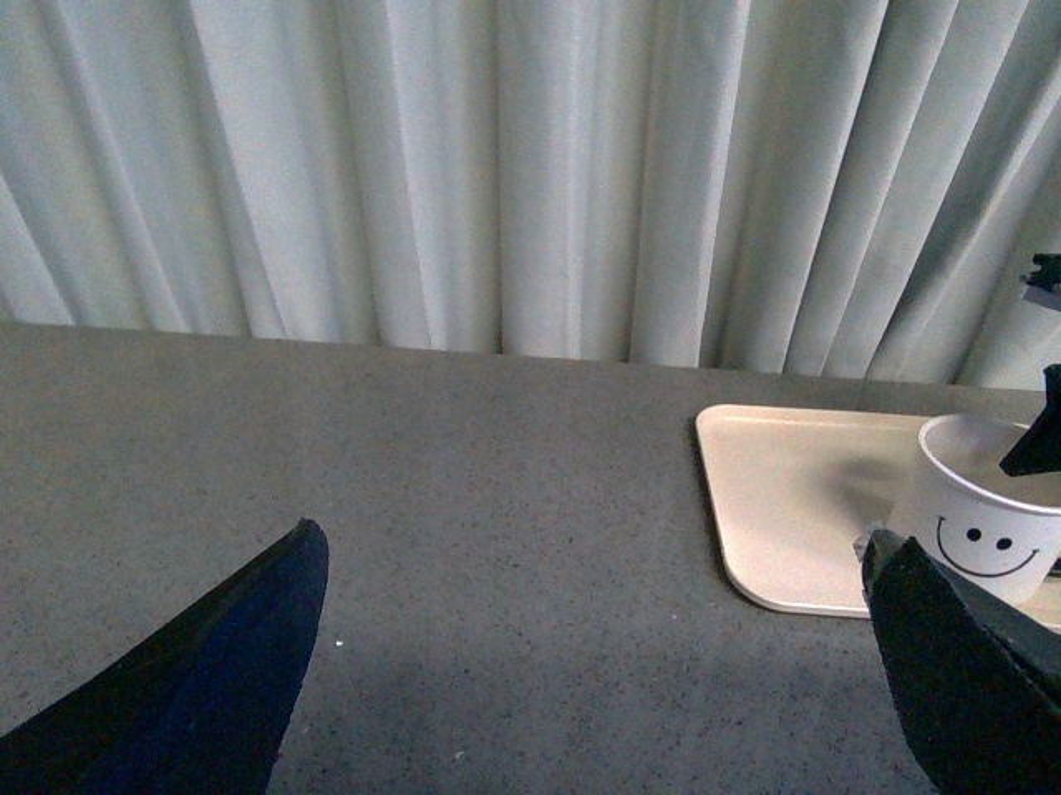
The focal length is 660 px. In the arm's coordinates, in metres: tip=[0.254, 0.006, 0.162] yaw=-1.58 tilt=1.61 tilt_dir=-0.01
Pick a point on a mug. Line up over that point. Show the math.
Mug: pixel (988, 522)
Where the gripper would land: below the image
Offset right in the image ≈ 0.242 m
Offset up in the image ≈ 0.202 m
Image right, in the arm's axes = (cos(yaw), sin(yaw)) = (cos(-1.58), sin(-1.58)) = (-0.009, -1.000)
Image up, in the arm's axes = (-sin(yaw), cos(yaw)) = (1.000, -0.009)
Move = offset right * image right + offset up * image up = 0.242 * (-0.009, -1.000) + 0.202 * (1.000, -0.009) = (0.200, -0.244) m
Goal = tip + move = (0.254, 0.006) + (0.200, -0.244) = (0.454, -0.238) m
Length of the move = sqrt(0.200^2 + (-0.244)^2) = 0.315 m
Lined up before moving (within 0.02 m)? 0.315 >= 0.02, so no
